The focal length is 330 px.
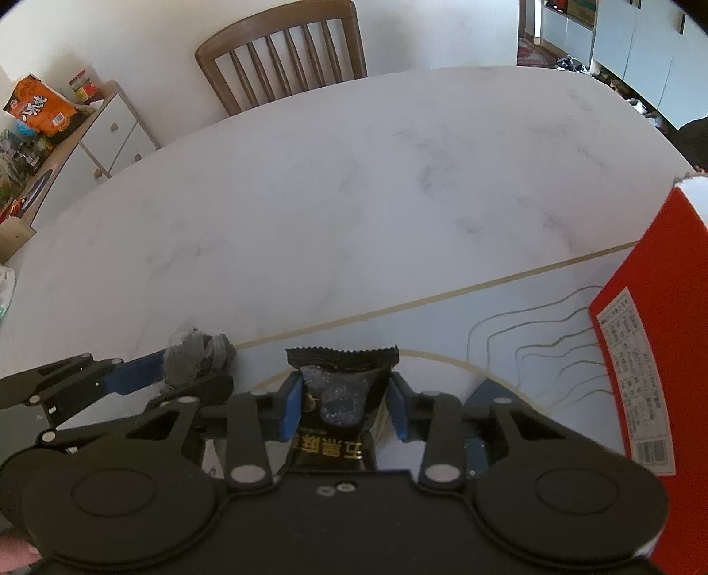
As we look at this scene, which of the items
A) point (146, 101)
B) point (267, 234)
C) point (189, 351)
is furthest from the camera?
point (146, 101)

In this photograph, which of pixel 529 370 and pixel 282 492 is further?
pixel 529 370

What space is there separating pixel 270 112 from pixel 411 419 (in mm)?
366

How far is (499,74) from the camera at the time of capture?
0.296 meters

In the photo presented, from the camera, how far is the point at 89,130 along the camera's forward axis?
56.9 cm

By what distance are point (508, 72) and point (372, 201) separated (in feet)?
0.930

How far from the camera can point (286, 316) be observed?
0.208 metres

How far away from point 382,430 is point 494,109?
1.009 feet

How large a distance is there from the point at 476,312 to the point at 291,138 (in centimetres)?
24.1

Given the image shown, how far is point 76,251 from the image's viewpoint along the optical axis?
0.315m

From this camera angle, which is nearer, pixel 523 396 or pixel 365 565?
pixel 365 565

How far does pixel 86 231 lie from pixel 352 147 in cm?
35.7

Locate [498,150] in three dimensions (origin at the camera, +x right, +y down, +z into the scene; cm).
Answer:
(12.8, -12.9, 23.8)

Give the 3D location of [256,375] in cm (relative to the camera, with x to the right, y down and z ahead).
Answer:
(-5.6, 4.4, 19.4)

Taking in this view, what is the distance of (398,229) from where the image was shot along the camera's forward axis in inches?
8.66

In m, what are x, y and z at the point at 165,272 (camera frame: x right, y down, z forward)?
(-0.155, -0.026, 0.251)

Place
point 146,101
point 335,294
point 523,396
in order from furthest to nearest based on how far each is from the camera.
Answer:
1. point 146,101
2. point 335,294
3. point 523,396

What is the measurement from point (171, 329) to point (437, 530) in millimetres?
233

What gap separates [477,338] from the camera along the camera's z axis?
0.176 metres

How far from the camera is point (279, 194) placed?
0.260 metres

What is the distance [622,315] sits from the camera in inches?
5.07

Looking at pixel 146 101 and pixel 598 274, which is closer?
pixel 598 274

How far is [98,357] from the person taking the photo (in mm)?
229
